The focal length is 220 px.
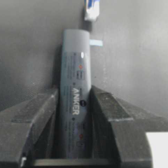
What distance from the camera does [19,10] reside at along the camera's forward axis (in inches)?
6.12

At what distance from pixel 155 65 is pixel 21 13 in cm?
10.8

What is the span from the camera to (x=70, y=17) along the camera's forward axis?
16.5cm

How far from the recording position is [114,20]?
0.176 m

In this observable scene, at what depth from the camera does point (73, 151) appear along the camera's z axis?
133 mm

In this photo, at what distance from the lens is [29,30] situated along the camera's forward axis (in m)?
0.154

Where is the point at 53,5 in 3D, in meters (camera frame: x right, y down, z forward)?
(-0.023, -0.058, 0.163)

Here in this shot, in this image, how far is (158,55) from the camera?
17.8cm

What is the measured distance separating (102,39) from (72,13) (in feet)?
0.095

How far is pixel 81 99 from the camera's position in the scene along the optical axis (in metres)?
0.144

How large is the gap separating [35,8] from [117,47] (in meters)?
0.067

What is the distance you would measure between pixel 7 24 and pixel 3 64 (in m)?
0.029

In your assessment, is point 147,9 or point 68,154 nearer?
point 68,154

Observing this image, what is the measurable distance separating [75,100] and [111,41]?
5.8 centimetres

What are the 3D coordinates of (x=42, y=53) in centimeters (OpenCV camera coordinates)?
(-2.8, -2.1, 15.2)

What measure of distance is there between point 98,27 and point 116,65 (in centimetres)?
3.2

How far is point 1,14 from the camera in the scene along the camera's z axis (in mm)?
151

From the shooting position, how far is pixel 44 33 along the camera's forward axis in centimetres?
15.6

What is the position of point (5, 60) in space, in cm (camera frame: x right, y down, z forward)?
(-5.1, -1.5, 14.4)
